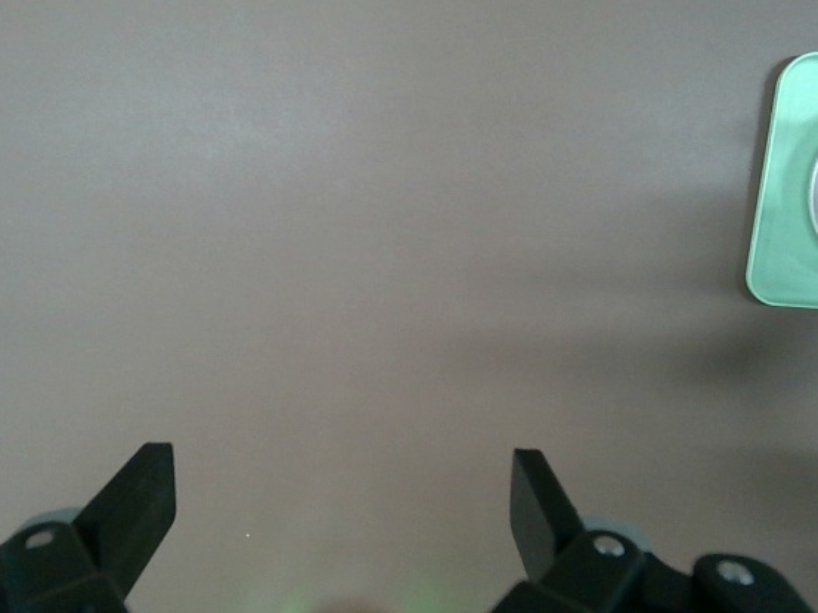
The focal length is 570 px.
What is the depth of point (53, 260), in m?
0.640
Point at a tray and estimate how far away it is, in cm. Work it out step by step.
Position in the image: (781, 200)
Edges: (795, 58), (795, 307)
Apparent size = 307 - 58 = 249 px
Real size ~ 26.4 cm
Distance = focal length * real size / apparent size = 570 * 26.4 / 249 = 60.4 cm
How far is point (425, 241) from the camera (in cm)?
62.7
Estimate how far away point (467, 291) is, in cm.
63.3
